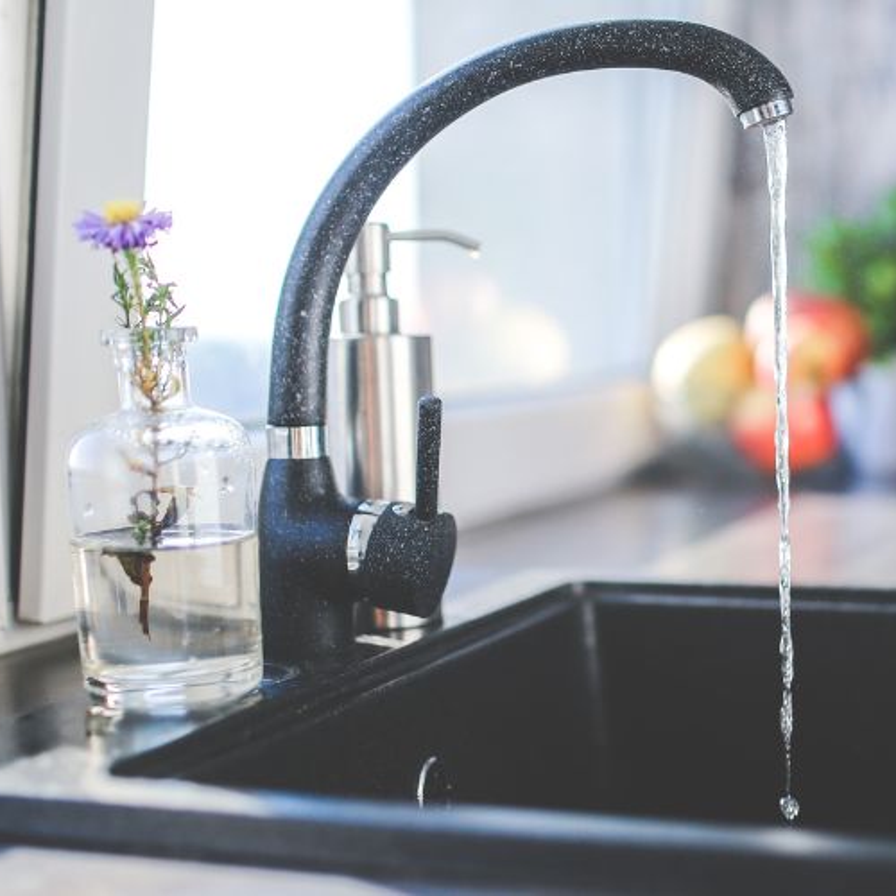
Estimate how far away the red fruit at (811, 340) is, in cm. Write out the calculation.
Opposite edges: (744, 338), (868, 338)
Real size ≈ 15.0 cm
Size in pixels = 868 - 744 = 124 px
Focal length ≈ 1670 px
Distance = focal length · real size / size in pixels = 1670 · 15.0 / 124 = 202.0 cm
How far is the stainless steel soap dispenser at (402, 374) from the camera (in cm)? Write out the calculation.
Opposite edges: (422, 229), (351, 496)
Real size ≈ 15.7 cm
Size in pixels = √((422 - 351)² + (496 - 229)²) = 276 px
Distance = focal length · real size / size in pixels = 1670 · 15.7 / 276 = 95.0 cm
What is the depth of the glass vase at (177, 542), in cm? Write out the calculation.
Opposite edges: (165, 328), (165, 712)
Real size ≈ 17.1 cm
Size in pixels = 712 - 328 = 384 px
Distance = focal length · real size / size in pixels = 1670 · 17.1 / 384 = 74.4 cm
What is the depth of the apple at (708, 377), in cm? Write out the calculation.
Opposite edges: (703, 316), (702, 434)
Real size ≈ 14.4 cm
Size in pixels = √((703 - 702)² + (434 - 316)²) = 118 px
Distance = focal length · real size / size in pixels = 1670 · 14.4 / 118 = 203.8 cm
